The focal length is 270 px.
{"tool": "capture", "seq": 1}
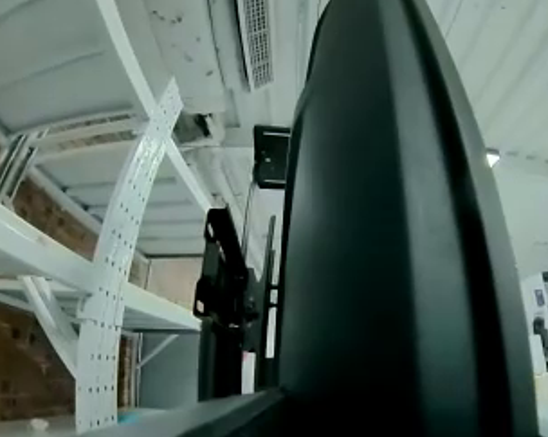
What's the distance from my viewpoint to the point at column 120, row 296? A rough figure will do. 55 centimetres
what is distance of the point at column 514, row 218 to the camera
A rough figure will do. 256 centimetres
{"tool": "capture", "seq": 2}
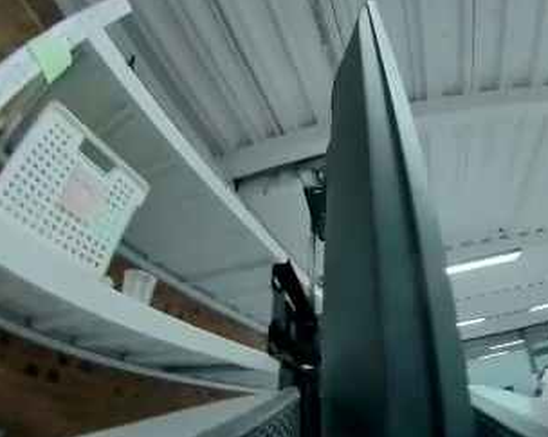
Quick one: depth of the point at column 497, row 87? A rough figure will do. 132 centimetres
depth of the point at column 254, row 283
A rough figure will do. 150 centimetres
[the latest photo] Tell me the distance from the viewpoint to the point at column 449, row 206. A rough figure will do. 220 centimetres
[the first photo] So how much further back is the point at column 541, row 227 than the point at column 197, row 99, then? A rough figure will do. 105 centimetres
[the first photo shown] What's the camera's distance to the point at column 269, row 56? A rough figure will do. 136 centimetres
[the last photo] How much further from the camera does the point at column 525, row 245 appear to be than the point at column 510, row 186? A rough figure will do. 36 centimetres
